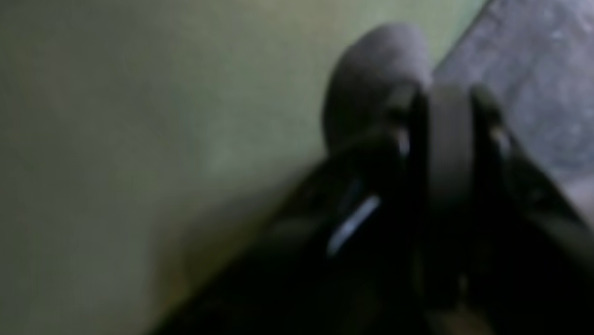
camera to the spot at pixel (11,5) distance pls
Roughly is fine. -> roughly 216 mm
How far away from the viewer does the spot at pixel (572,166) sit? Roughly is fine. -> roughly 204 mm
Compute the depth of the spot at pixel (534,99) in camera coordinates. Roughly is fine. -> roughly 212 mm
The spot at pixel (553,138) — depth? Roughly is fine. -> roughly 208 mm
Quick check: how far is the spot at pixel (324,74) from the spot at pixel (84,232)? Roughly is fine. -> roughly 99 mm
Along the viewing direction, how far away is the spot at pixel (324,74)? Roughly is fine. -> roughly 213 mm
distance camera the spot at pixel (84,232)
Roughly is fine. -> roughly 195 mm
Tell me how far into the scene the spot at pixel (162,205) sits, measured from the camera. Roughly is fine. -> roughly 198 mm
